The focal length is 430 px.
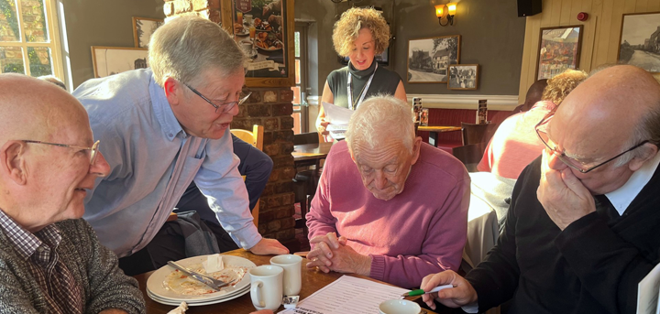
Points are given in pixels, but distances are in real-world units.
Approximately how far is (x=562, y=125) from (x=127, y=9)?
5.15 metres

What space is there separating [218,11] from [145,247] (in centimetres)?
168

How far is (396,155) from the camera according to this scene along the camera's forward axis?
4.69ft

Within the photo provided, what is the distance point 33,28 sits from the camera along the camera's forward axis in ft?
15.0

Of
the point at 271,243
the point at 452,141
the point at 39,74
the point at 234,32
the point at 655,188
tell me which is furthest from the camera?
the point at 452,141

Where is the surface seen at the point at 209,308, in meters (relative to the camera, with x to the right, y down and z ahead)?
(-0.31, 0.40, 1.11)

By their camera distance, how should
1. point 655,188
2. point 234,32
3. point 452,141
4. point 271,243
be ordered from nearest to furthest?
point 655,188 → point 271,243 → point 234,32 → point 452,141

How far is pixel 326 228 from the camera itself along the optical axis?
174 cm

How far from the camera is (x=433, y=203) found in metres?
1.49

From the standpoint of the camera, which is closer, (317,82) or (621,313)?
(621,313)

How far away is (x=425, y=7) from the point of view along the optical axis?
26.4ft

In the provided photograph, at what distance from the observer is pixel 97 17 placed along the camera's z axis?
4.80m

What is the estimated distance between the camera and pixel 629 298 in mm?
1007

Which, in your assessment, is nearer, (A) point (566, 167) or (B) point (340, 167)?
(A) point (566, 167)

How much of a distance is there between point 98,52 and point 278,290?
4.78 meters

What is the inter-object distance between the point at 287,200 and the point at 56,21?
3.48 metres

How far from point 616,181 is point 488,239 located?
784 millimetres

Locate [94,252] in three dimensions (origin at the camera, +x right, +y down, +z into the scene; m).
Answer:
(-0.62, 0.25, 1.11)

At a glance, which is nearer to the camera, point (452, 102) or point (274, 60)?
point (274, 60)

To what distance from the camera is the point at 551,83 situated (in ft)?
7.34

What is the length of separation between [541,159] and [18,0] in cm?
526

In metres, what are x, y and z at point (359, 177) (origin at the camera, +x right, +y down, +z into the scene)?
(0.12, 0.08, 1.65)

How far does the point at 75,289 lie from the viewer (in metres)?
1.00
